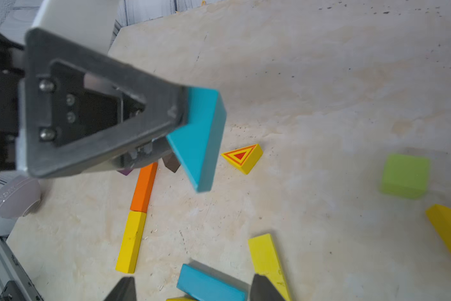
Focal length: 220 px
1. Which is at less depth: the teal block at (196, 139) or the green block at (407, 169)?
the teal block
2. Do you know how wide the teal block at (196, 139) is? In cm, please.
2.2 cm
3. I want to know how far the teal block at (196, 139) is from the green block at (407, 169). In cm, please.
22.1 cm
